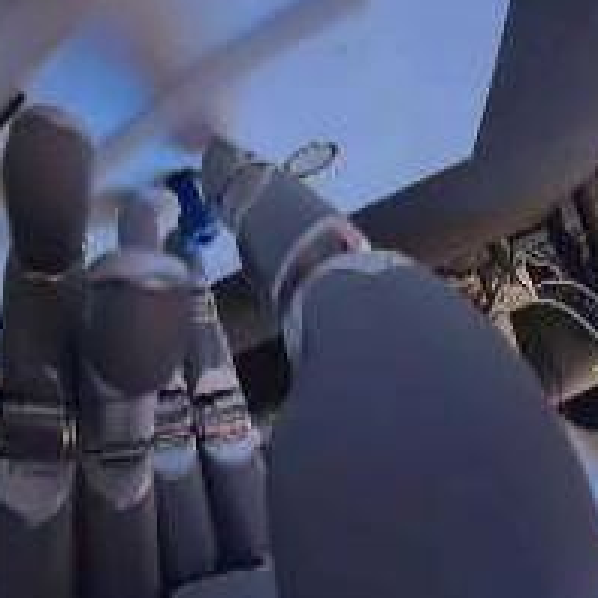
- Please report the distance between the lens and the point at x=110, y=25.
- 75 millimeters
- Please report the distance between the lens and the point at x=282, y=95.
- 122 millimeters
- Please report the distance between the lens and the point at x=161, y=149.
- 119 millimeters
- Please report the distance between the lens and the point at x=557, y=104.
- 214 millimeters
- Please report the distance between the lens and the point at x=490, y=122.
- 209 millimeters
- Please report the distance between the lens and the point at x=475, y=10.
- 119 millimeters
